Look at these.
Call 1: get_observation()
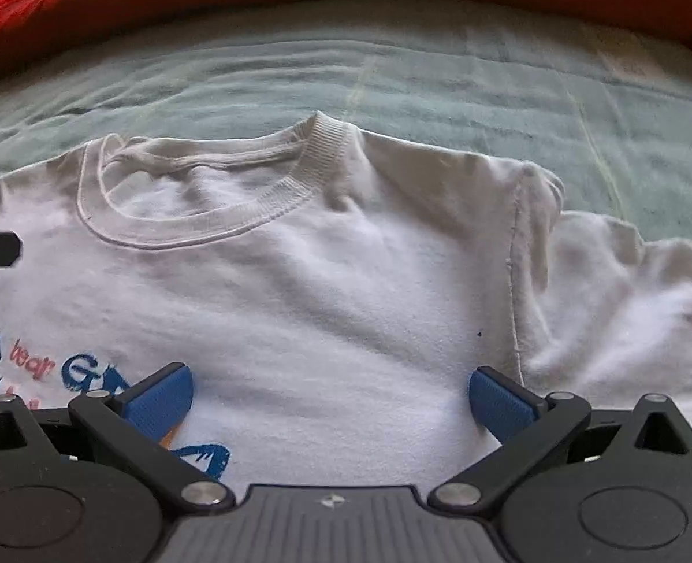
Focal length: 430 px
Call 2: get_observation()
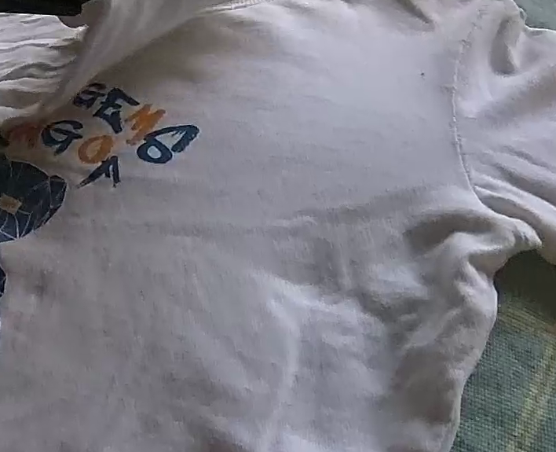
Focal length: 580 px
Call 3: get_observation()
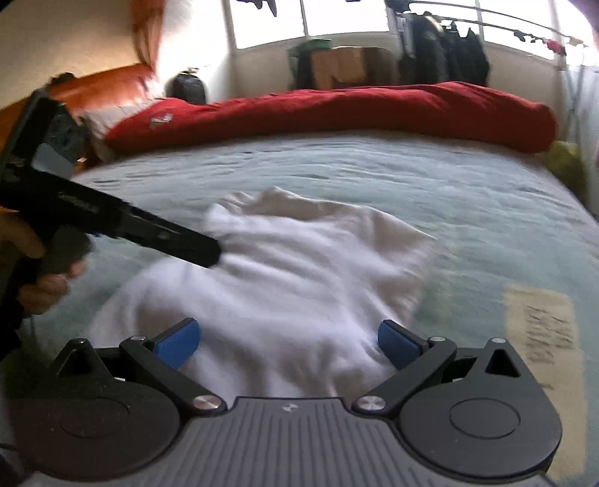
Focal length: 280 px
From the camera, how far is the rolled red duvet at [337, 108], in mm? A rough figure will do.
653
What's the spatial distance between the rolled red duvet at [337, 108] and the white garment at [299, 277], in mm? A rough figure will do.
641
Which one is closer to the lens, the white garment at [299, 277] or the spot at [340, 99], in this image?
white garment at [299, 277]
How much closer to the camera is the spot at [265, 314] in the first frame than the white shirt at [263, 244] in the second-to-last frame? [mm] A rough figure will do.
51
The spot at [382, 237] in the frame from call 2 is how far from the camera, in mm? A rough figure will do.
206
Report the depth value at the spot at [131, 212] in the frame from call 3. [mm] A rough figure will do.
124
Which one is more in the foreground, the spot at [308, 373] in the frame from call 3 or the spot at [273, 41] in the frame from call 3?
spot at [308, 373] in the frame from call 3
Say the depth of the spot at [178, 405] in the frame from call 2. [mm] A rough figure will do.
182
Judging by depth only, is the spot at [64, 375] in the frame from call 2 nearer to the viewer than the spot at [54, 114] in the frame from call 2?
Yes.
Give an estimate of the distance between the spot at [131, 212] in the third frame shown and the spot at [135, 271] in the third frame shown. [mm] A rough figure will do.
161
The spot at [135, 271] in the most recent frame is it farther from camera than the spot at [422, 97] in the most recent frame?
No.
